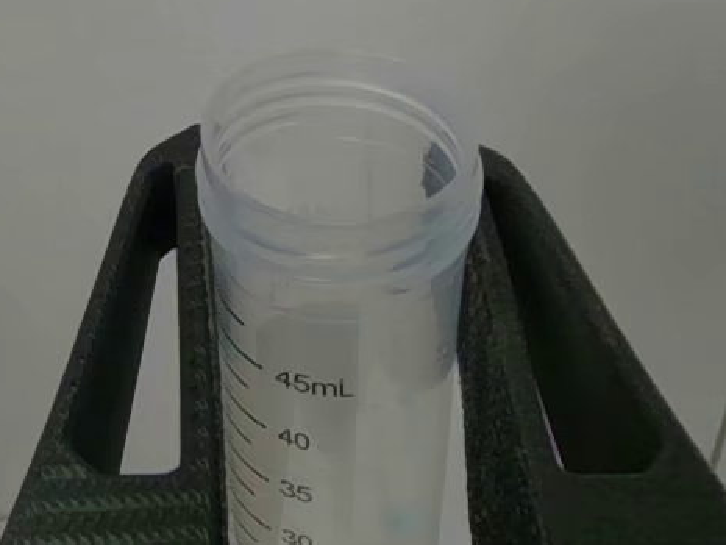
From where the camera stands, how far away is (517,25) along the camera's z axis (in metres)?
0.332

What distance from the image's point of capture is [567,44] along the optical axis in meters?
0.335

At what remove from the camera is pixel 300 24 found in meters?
0.340

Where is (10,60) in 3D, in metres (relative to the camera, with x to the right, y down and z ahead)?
(-0.134, -0.081, 0.366)

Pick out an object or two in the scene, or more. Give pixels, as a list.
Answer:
- tube (334,374)

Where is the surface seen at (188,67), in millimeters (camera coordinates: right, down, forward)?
(-64, -75, 358)

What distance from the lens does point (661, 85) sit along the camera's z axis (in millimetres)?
342

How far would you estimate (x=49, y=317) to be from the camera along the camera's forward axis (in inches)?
18.38

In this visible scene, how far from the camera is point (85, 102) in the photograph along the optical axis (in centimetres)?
37.5

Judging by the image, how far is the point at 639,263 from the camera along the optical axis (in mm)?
400

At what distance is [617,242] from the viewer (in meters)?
0.393
